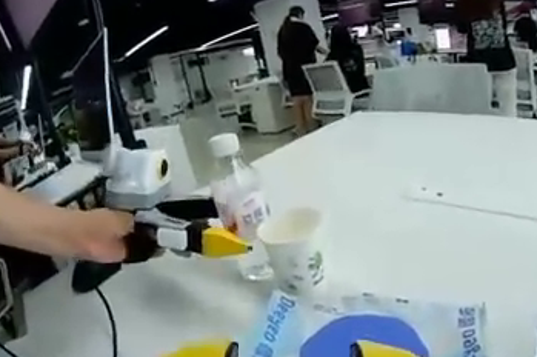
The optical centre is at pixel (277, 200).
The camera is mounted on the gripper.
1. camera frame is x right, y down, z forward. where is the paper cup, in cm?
(0.4, 4.5, 30.9)
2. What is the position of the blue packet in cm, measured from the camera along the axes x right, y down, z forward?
(3.8, 12.9, 26.4)
